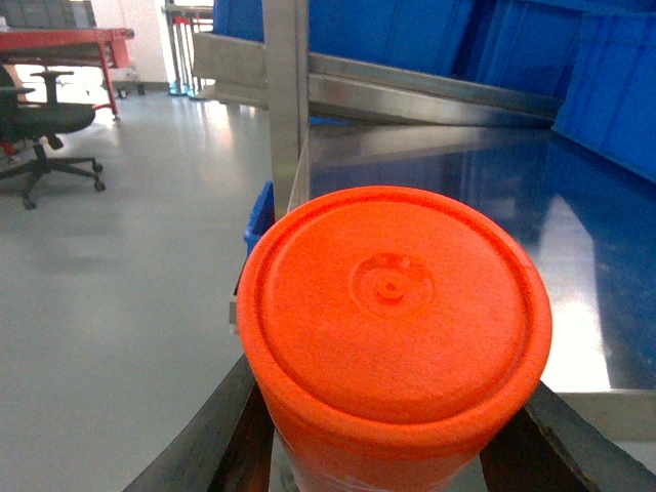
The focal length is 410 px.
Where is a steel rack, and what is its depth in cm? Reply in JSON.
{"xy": [410, 86], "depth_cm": 69.0}
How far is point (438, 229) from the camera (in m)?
0.070
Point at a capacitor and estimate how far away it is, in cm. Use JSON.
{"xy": [395, 309], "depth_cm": 6.5}
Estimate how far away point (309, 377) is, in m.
0.060
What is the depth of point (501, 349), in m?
0.062
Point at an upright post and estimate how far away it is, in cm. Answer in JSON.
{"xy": [288, 92], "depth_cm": 65.5}
